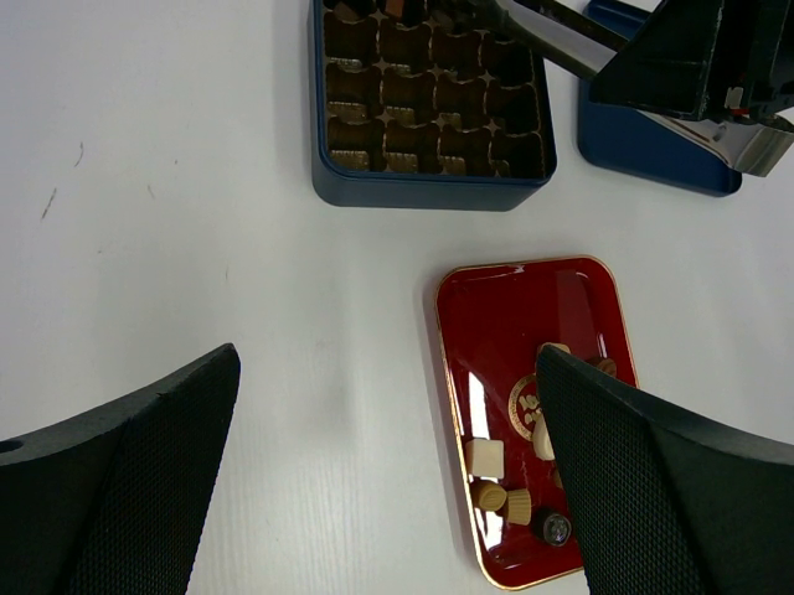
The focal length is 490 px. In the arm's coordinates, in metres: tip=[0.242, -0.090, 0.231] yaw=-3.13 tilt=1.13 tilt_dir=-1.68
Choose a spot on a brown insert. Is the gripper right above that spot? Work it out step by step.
Brown insert: at (354, 143)
Going straight down, the gripper lands at: (316, 393)
Offset right in the image ≈ 0.020 m
Offset up in the image ≈ 0.189 m
Image right, in the arm's axes = (cos(yaw), sin(yaw)) = (cos(-3.13), sin(-3.13)) = (-1.000, -0.012)
Image up, in the arm's axes = (-sin(yaw), cos(yaw)) = (0.012, -1.000)
Move = offset right × image right + offset up × image up = 0.020 × (-1.000, -0.012) + 0.189 × (0.012, -1.000) = (-0.018, -0.189) m
Target = tip + move = (0.242, -0.090) + (-0.018, -0.189) = (0.224, -0.279) m
Distance to move = √((-0.018)² + (-0.189)²) = 0.190 m
Lined up (within 0.02 m)? 0.190 ≥ 0.02, so no
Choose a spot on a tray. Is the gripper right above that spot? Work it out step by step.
Tray: at (498, 310)
Going straight down, the gripper lands at: (316, 393)
Offset right in the image ≈ 0.145 m
Offset up in the image ≈ 0.067 m
Image right, in the arm's axes = (cos(yaw), sin(yaw)) = (cos(-3.13), sin(-3.13)) = (-1.000, -0.012)
Image up, in the arm's axes = (-sin(yaw), cos(yaw)) = (0.012, -1.000)
Move = offset right × image right + offset up × image up = 0.145 × (-1.000, -0.012) + 0.067 × (0.012, -1.000) = (-0.144, -0.069) m
Target = tip + move = (0.242, -0.090) + (-0.144, -0.069) = (0.098, -0.159) m
Distance to move = √((-0.144)² + (-0.069)²) = 0.160 m
Lined up (within 0.02 m)? 0.160 ≥ 0.02, so no
